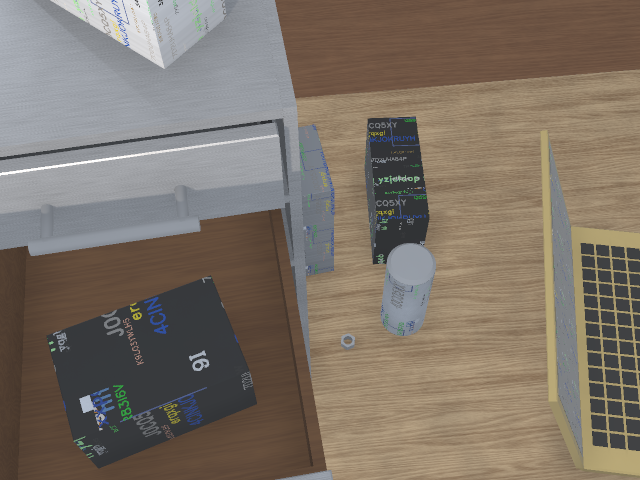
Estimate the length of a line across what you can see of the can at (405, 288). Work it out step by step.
Actual size ≈ 4.9 cm
Edge pixels: (384, 286), (429, 292)
Apparent size = √((429 − 384)² + (292 − 286)²) = 45 px
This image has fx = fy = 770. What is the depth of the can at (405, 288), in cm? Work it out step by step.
Distance = focal length × actual size ÷ apparent size = 770 × 4.9 ÷ 45 = 83.8 cm
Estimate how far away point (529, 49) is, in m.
2.437
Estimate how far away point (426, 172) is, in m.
1.055
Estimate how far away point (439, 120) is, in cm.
110.5
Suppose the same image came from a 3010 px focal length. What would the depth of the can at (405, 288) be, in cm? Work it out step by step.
Distance = focal length × actual size ÷ apparent size = 3010 × 4.9 ÷ 45 = 327.8 cm
